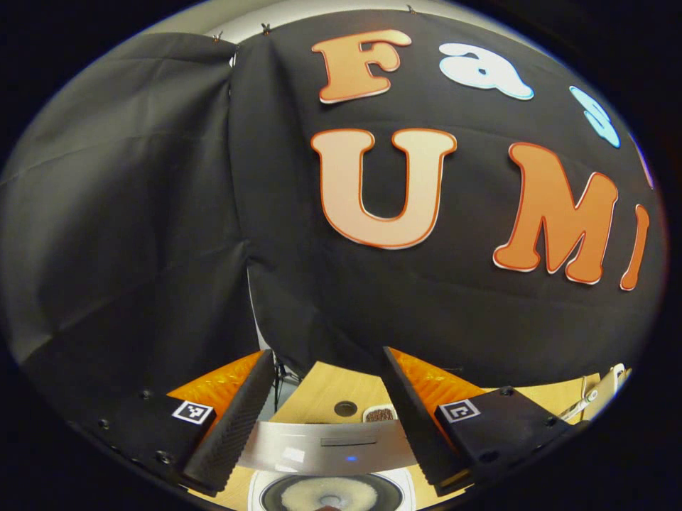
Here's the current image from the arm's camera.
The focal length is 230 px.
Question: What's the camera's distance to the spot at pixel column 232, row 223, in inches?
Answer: Estimated at 26.6 in.

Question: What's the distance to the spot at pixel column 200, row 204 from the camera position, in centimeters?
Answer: Around 53.8 cm.

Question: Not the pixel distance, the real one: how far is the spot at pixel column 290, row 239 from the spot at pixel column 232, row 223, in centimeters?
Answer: 20.9 cm or so.

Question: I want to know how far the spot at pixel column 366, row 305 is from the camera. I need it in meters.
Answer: Around 0.607 m.

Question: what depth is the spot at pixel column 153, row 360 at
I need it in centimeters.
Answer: I'd say 39.6 cm.

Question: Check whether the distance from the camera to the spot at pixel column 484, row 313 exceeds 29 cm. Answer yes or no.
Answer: yes

